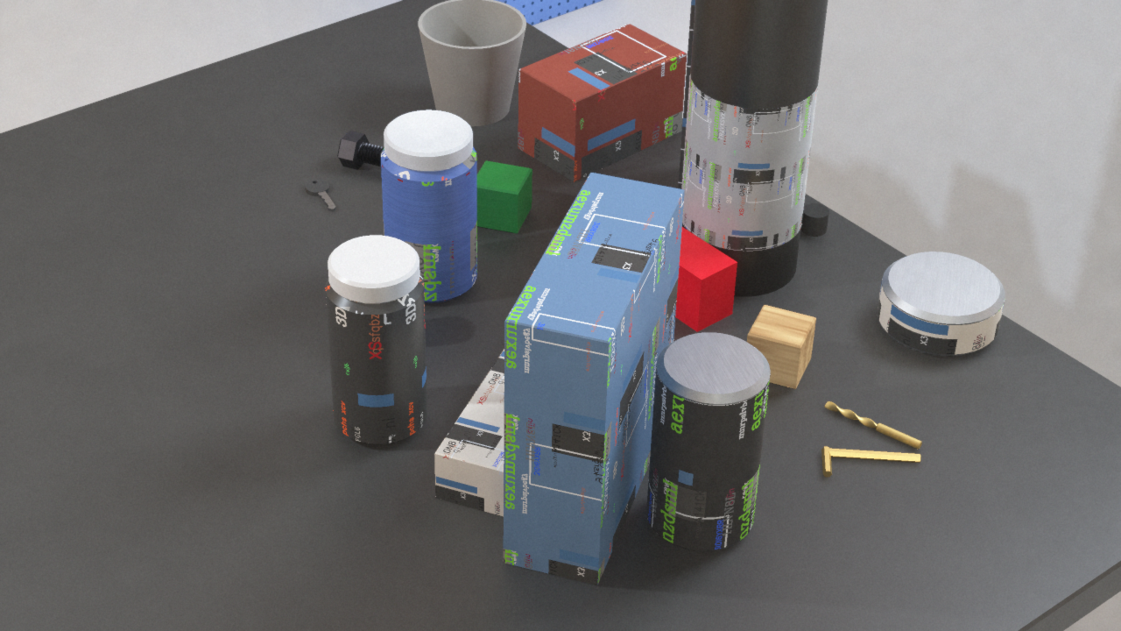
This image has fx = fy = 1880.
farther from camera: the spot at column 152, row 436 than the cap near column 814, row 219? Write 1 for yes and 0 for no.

0

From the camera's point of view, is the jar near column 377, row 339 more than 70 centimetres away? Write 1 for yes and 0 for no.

1

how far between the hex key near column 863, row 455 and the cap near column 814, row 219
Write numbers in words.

Twenty-six centimetres

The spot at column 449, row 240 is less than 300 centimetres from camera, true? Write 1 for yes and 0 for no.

1

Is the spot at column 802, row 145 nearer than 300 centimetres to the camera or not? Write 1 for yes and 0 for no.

1

